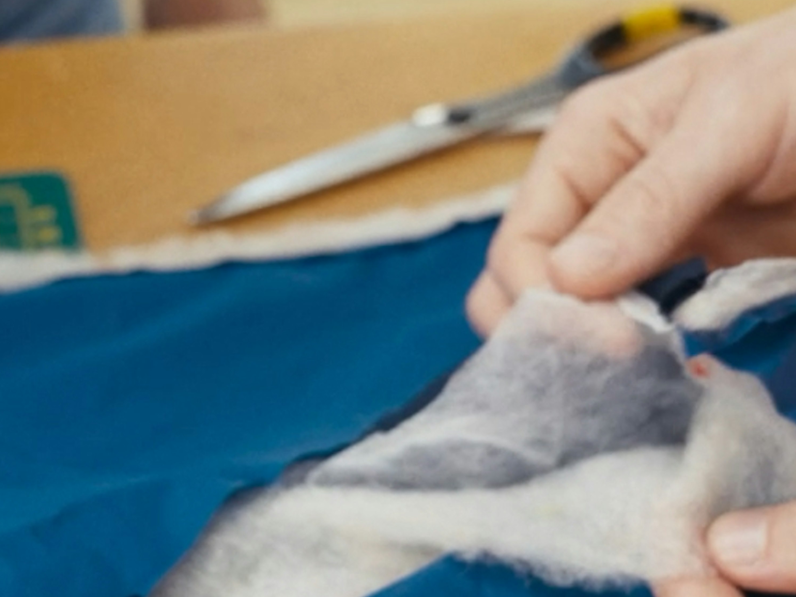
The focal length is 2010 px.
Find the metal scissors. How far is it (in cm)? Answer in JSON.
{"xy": [458, 116], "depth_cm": 76.6}
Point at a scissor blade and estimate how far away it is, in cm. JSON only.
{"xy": [331, 168], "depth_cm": 74.9}
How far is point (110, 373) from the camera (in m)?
0.649
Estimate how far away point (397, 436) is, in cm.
59.4
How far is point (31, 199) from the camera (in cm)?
74.3
